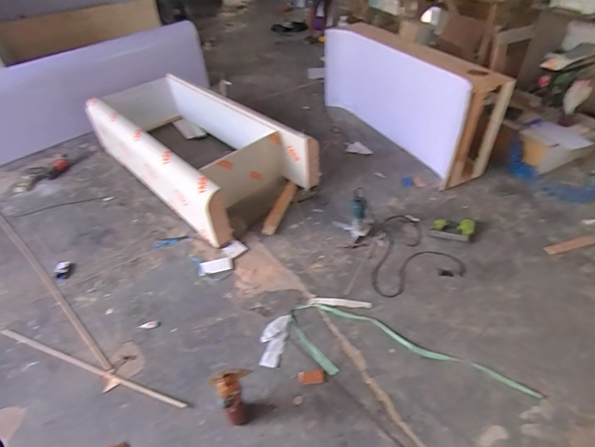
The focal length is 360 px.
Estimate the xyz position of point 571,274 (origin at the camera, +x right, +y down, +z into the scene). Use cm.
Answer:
(135.1, 25.4, 179.5)

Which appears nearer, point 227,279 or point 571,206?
point 227,279

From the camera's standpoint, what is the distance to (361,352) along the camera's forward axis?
1.591 m

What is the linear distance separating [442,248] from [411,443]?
100.9 centimetres

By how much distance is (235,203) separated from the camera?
7.386ft

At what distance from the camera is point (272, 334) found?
1.652m

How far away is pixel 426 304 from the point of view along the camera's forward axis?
5.628ft

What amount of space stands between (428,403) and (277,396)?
0.593m

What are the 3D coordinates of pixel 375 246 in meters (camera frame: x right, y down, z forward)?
(0.431, 0.129, 2.014)

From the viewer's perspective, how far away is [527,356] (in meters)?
1.494

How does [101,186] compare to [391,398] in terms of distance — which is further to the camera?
[101,186]

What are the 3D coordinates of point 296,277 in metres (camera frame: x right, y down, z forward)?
(-0.006, 0.282, 1.904)

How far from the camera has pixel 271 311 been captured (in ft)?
5.716

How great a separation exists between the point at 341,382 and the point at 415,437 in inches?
12.80

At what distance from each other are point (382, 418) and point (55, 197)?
239.1 centimetres

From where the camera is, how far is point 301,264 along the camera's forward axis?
196.9 centimetres

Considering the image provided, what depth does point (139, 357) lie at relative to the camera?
160.8cm

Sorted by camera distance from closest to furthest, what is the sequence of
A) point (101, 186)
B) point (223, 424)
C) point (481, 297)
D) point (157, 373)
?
point (223, 424) < point (157, 373) < point (481, 297) < point (101, 186)

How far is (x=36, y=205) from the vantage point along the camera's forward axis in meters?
2.309

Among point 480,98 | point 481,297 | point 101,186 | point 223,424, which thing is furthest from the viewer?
point 101,186

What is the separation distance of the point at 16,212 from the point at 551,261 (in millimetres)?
3108

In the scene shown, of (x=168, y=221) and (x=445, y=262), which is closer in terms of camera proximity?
(x=445, y=262)

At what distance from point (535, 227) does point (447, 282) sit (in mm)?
700
